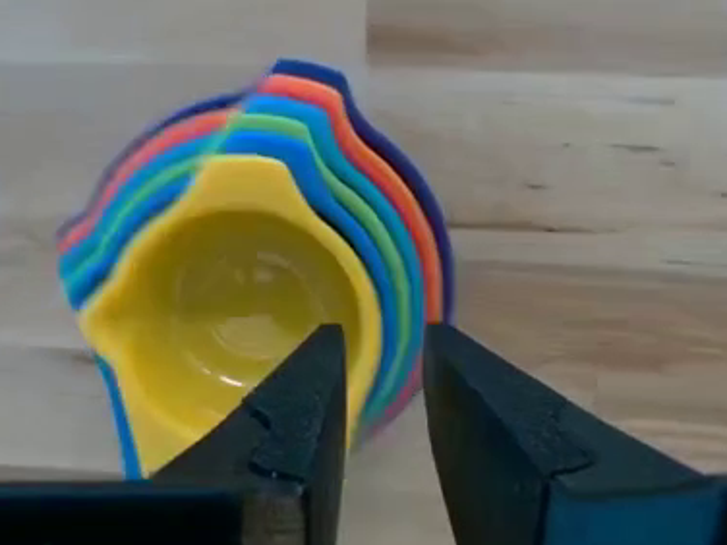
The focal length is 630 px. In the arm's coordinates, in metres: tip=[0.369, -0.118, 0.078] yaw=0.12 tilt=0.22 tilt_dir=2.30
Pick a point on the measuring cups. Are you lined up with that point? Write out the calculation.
Measuring cups: pixel (252, 281)
Where the gripper would land: (395, 315)
Error right in the picture ≈ -0.031 m
Error up in the picture ≈ 0.005 m
Picture right, in the arm's axes = (cos(yaw), sin(yaw)) = (cos(0.12), sin(0.12)) = (0.993, 0.120)
Picture up, in the arm's axes = (-sin(yaw), cos(yaw)) = (-0.120, 0.993)
Move = error right × picture right + error up × picture up = -0.031 × (0.993, 0.120) + 0.005 × (-0.120, 0.993) = (-0.031, 0.001) m
Goal = tip + move = (0.369, -0.118) + (-0.031, 0.001) = (0.338, -0.117) m
Distance to move = √((-0.031)² + 0.001²) = 0.031 m
Lined up (within 0.02 m)? 0.031 ≥ 0.02, so no
